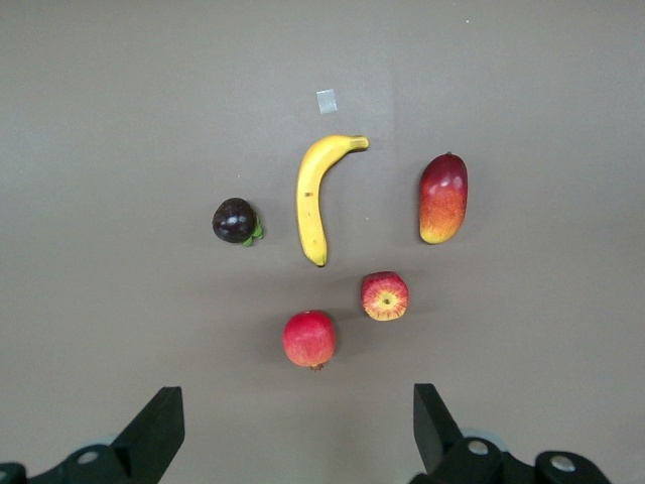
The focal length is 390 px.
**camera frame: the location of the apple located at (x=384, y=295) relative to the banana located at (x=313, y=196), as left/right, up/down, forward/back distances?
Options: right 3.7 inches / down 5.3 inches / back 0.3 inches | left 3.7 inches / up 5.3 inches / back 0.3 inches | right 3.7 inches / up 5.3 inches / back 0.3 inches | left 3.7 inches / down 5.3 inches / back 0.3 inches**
right 3.7 inches / down 5.3 inches / back 0.3 inches

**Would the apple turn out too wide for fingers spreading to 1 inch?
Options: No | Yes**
Yes

